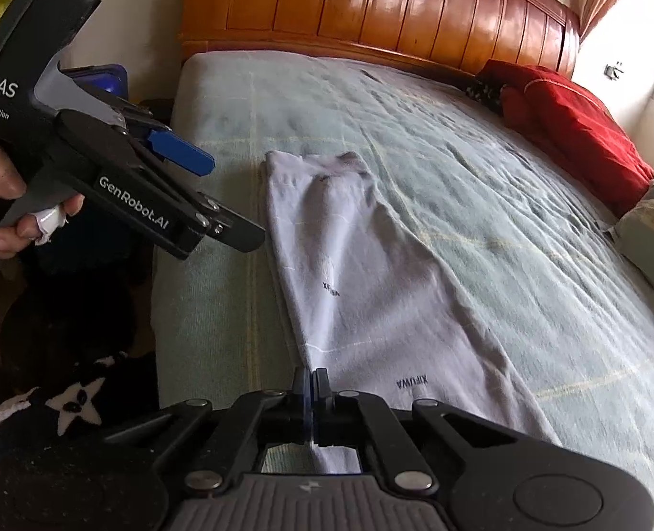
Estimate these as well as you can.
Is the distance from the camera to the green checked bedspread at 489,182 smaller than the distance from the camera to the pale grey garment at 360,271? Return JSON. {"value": false}
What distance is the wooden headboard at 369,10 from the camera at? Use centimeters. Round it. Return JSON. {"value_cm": 83}
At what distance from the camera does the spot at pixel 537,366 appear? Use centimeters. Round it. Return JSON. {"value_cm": 22}
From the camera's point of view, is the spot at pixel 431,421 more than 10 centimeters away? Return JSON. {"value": false}
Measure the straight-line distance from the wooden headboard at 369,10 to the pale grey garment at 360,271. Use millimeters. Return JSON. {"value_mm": 955}
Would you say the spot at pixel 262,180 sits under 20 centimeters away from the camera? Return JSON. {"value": false}
